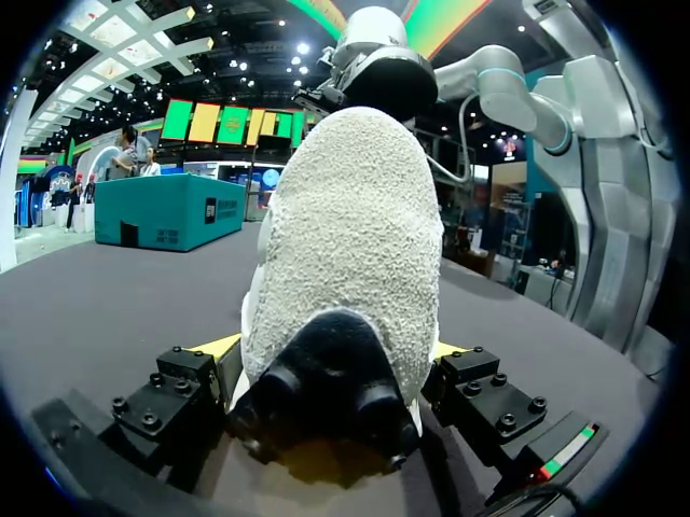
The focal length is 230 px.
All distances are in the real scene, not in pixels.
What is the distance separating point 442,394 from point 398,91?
0.21 metres

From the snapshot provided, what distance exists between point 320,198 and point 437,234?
0.122 feet

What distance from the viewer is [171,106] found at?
3.94 metres

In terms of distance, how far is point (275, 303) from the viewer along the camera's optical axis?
60mm

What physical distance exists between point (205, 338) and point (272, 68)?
20.693ft

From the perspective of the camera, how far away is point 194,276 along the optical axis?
0.815 ft

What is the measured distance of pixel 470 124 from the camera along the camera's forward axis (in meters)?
4.02

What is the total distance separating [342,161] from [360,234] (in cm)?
2.4

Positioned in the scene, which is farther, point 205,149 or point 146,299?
point 205,149

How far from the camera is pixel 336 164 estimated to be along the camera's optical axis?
6.6 centimetres

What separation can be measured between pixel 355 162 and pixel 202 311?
0.595ft

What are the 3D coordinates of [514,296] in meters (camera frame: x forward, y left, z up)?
(0.317, -0.319, -0.070)

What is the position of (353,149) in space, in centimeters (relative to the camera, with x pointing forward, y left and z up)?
(6.6, -0.5, 3.4)

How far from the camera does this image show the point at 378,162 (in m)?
0.07

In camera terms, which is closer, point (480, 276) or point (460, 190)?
point (480, 276)

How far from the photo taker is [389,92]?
0.494 feet

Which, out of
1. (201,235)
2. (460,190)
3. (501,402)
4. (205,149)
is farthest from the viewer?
(205,149)

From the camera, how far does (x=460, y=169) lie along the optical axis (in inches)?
97.49

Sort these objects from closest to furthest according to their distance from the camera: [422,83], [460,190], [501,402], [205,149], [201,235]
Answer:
1. [501,402]
2. [422,83]
3. [201,235]
4. [460,190]
5. [205,149]

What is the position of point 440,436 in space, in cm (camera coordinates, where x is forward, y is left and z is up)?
(7.7, -5.0, -8.7)

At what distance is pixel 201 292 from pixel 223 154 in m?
6.03

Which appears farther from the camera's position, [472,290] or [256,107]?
[256,107]

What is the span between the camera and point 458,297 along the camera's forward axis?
290mm
